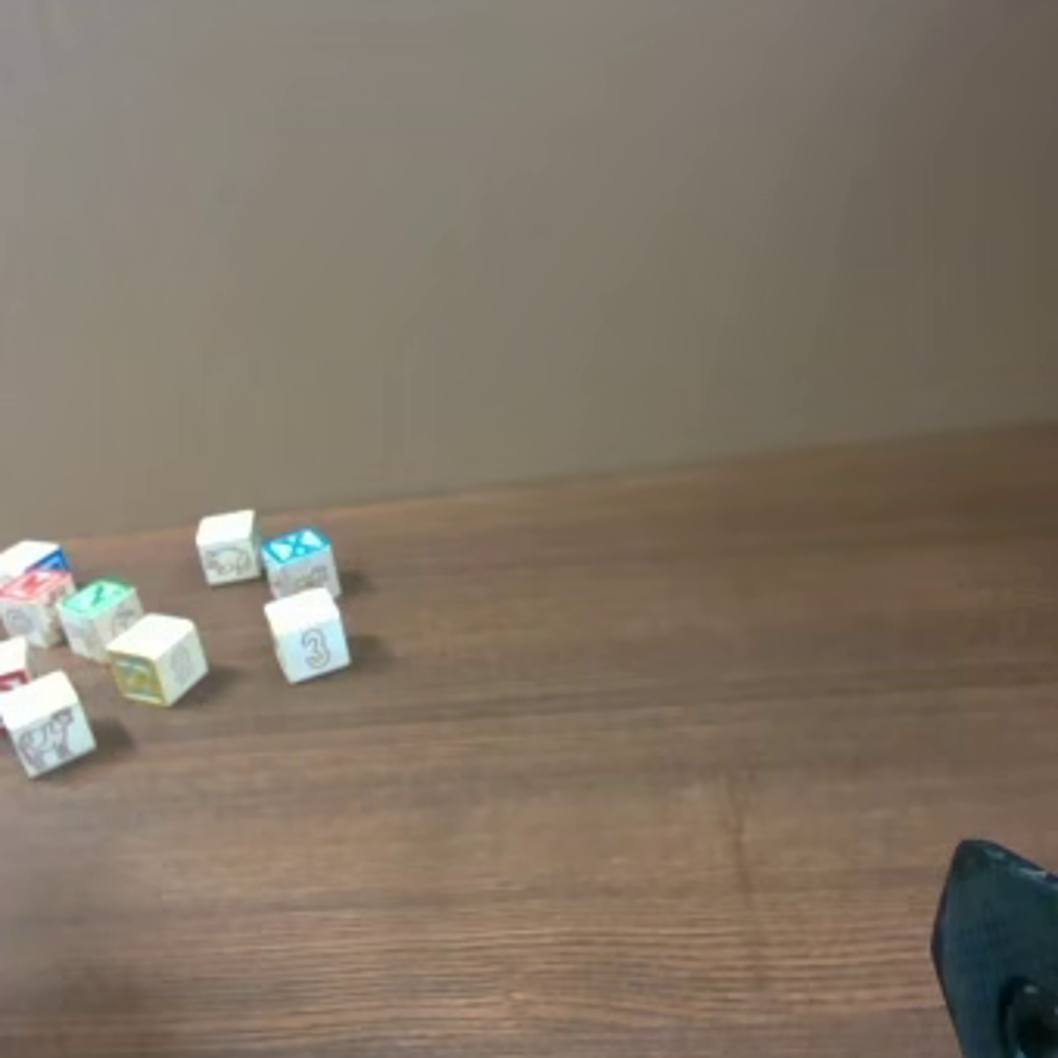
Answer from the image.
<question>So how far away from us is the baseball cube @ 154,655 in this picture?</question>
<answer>Roughly 0.459 m.</answer>
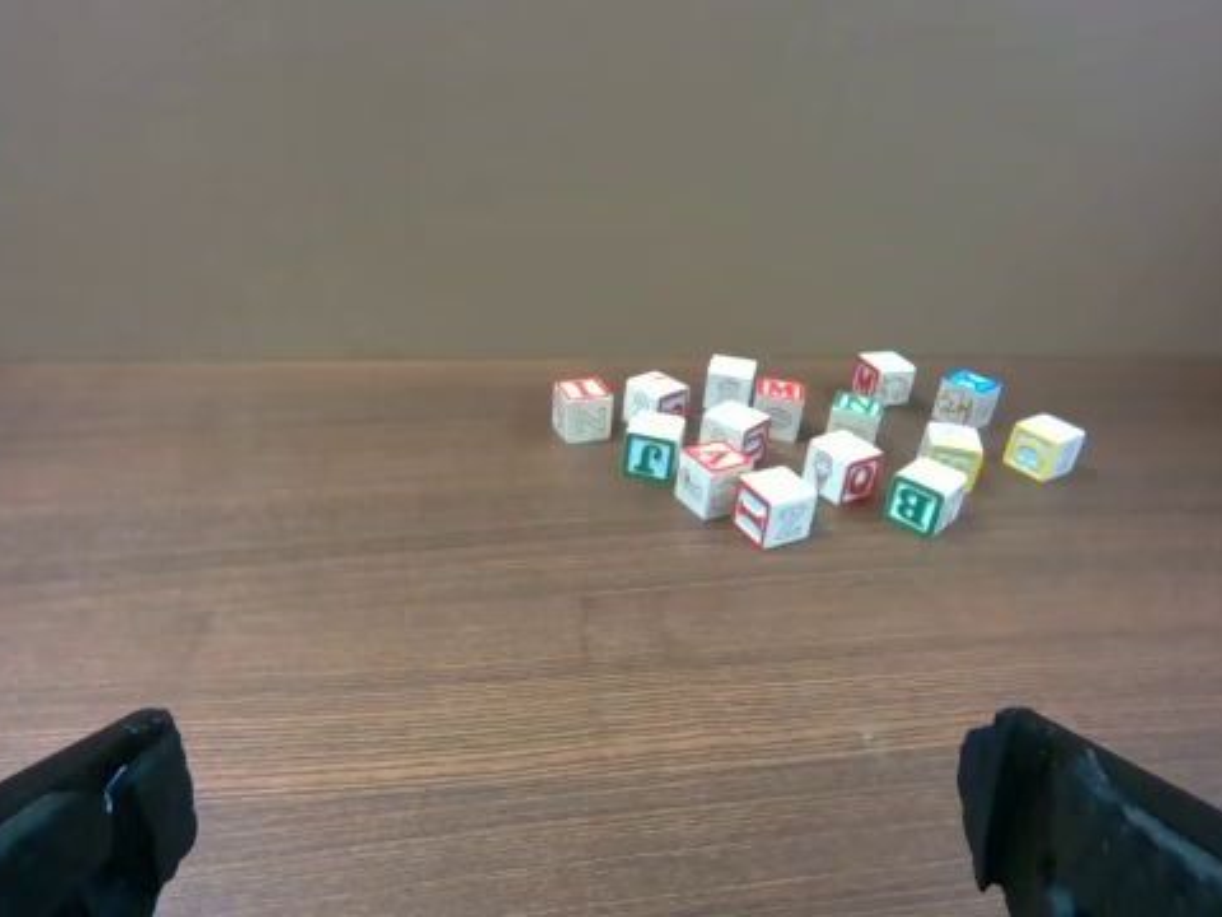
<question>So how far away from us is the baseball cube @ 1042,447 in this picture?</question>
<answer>Roughly 0.508 m.</answer>
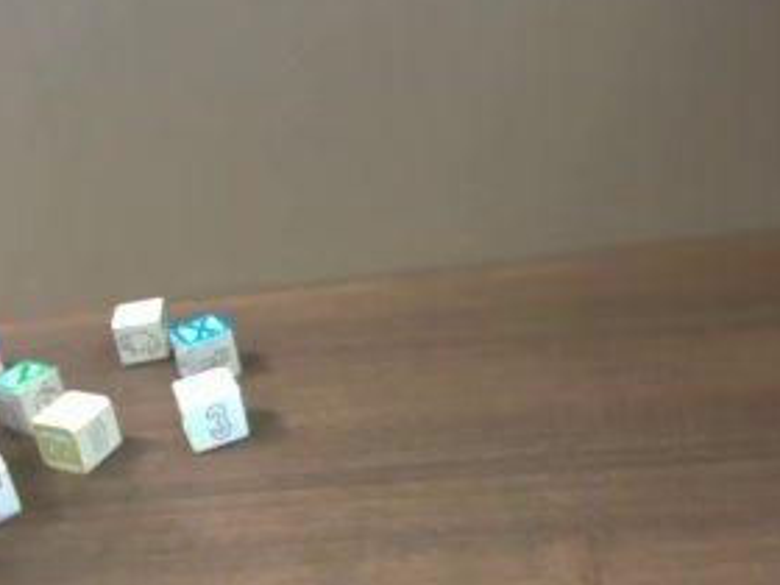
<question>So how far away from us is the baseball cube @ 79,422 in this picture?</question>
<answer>Roughly 0.462 m.</answer>
